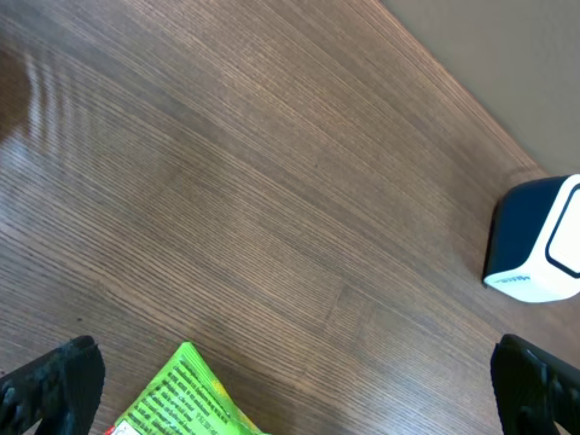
Given the wrist camera frame, should the end effector be moved up or down to point directly at the pale green packet at [184, 405]?
Down
How much do the fingers need to go left or right to get in line with the pale green packet at [184, 405]?
6.8 cm left
In the approach direction, what's the distance between the fingertips and the pale green packet at [184, 405]?
8.8 cm
